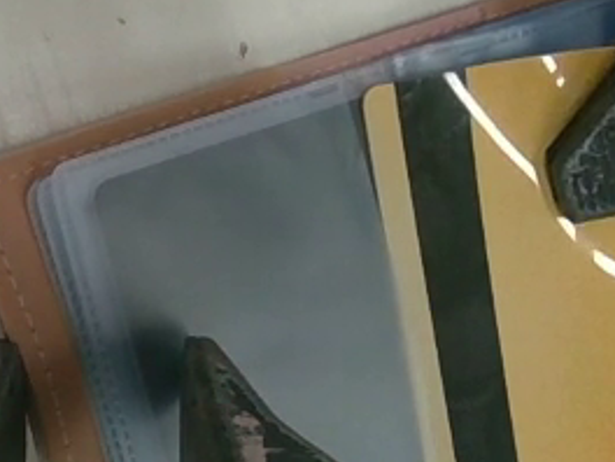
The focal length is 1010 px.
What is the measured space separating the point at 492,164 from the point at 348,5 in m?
0.04

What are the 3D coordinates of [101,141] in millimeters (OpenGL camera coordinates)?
(-32, 14, -152)

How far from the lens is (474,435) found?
0.18 m

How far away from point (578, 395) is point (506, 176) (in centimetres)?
4.3

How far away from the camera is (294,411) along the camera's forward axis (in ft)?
0.54

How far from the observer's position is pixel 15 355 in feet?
0.43

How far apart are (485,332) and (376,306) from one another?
2.2cm

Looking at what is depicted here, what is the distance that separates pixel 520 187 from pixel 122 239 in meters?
0.07

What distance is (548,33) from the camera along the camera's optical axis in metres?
0.19

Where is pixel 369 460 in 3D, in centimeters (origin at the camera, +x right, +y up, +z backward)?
(0.9, -3.8, -17.3)

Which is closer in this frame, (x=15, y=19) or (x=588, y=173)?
(x=15, y=19)

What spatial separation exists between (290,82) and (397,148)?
0.02m

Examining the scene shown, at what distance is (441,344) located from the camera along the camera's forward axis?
0.582 ft

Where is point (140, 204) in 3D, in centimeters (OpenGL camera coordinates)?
(-2.5, 0.4, -14.9)

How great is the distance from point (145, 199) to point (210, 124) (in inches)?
0.62

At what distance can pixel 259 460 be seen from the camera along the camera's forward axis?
9.6cm

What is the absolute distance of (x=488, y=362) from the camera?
18.2 centimetres

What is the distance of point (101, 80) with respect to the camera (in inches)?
6.00

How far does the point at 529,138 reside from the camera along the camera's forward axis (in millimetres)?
181
